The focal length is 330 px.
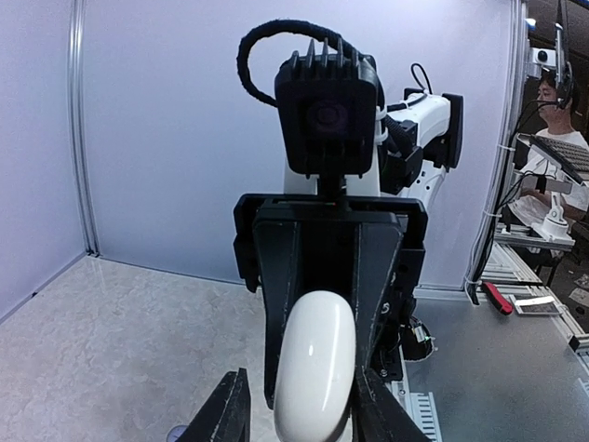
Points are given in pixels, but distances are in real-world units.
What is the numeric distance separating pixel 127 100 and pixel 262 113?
33.8cm

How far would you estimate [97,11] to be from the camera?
1.956ft

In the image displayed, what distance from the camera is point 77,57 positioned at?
0.632 metres

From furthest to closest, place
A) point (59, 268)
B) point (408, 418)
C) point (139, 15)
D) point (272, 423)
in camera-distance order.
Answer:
point (59, 268) > point (139, 15) > point (272, 423) > point (408, 418)

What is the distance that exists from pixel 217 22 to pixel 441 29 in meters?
0.458

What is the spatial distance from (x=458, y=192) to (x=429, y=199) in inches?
9.00

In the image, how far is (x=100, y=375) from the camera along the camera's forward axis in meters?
0.430

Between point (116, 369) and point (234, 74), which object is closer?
point (116, 369)

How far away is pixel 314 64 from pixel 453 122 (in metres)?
0.411

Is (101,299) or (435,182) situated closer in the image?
(435,182)

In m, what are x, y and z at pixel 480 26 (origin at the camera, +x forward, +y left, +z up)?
(0.515, -0.380, 0.397)

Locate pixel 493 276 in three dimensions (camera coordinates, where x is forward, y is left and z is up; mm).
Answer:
(793, -554, -155)

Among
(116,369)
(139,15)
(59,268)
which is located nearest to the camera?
(116,369)

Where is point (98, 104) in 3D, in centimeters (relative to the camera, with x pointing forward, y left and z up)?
(68.7, 49.1, 29.1)

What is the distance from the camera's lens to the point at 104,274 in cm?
70.0

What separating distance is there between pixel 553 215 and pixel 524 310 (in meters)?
0.637

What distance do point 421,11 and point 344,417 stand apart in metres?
0.690

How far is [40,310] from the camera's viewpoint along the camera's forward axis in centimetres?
53.8

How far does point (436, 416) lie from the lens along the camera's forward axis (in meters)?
0.404

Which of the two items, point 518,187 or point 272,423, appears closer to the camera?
point 272,423

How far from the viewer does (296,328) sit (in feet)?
0.314

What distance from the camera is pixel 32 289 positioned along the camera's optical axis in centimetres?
60.6

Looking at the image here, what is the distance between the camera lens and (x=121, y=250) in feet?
2.736
